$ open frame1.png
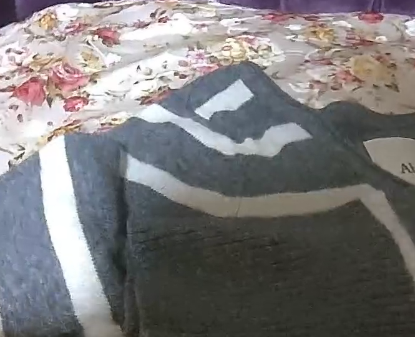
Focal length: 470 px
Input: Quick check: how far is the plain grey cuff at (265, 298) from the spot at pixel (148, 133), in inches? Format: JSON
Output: {"value_in": 4.4}
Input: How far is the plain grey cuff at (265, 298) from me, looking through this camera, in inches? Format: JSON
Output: {"value_in": 5.5}
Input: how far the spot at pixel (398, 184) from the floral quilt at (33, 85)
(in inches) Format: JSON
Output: {"value_in": 8.3}
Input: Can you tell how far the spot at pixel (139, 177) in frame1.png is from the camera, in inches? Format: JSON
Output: {"value_in": 7.6}
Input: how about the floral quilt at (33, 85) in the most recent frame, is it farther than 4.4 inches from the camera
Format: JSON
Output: {"value": true}
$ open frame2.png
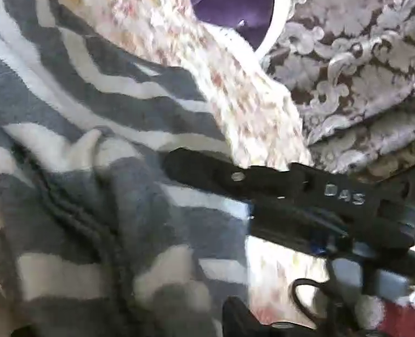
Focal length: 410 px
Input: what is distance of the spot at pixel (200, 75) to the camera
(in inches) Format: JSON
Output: {"value_in": 19.5}
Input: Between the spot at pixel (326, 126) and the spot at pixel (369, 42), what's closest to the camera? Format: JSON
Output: {"value": "spot at pixel (369, 42)"}
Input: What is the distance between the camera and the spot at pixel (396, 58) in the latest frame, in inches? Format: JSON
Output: {"value_in": 32.5}
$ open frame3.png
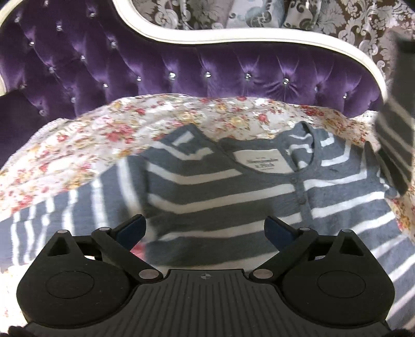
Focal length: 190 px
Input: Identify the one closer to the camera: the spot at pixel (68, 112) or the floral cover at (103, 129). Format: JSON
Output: {"value": "floral cover at (103, 129)"}
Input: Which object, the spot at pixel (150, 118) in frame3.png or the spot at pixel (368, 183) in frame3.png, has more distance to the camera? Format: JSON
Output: {"value": "spot at pixel (150, 118) in frame3.png"}
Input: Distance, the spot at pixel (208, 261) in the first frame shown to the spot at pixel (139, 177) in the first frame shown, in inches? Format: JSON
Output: {"value_in": 2.2}
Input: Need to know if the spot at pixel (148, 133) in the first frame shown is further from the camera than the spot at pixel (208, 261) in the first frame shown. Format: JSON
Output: {"value": true}
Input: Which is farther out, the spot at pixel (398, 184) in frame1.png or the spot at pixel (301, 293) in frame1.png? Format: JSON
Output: {"value": "spot at pixel (398, 184) in frame1.png"}
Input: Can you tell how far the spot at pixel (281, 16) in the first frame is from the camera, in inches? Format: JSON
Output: {"value_in": 15.1}
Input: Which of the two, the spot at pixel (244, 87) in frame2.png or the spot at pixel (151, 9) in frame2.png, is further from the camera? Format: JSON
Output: {"value": "spot at pixel (244, 87) in frame2.png"}
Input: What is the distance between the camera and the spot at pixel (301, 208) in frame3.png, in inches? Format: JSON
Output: {"value_in": 7.3}
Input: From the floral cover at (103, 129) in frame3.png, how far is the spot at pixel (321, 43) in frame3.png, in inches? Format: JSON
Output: {"value_in": 21.0}
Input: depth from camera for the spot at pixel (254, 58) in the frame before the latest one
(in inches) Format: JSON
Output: {"value_in": 32.0}
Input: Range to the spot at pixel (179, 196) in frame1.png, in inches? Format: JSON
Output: {"value_in": 7.3}
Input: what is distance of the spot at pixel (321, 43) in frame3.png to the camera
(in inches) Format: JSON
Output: {"value_in": 12.9}
